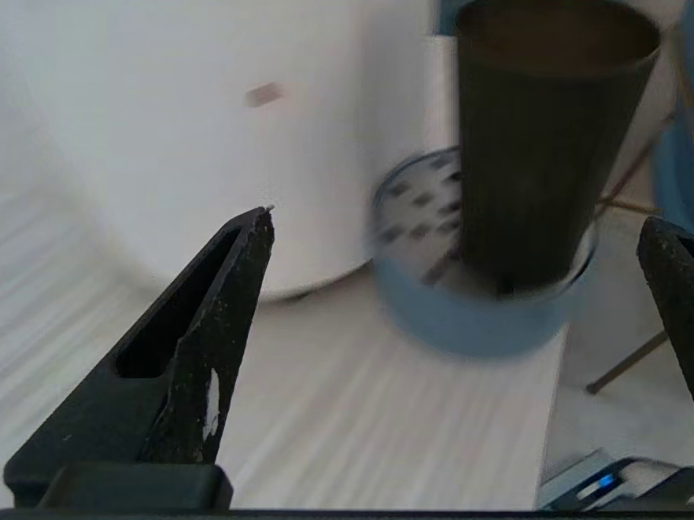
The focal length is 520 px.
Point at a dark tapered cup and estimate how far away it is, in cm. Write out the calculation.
Pixel: (546, 137)
Endpoints: (458, 142), (624, 139)
Apparent size = √((624 − 458)² + (142 − 139)²) = 166 px
Actual size ≈ 6.6 cm
Distance = focal length × actual size / apparent size = 520 × 6.6 / 166 = 20.7 cm
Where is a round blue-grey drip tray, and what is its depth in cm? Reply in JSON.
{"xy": [448, 326], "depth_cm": 27.3}
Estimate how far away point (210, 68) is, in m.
0.200
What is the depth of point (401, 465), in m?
0.245
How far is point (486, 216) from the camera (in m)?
0.236
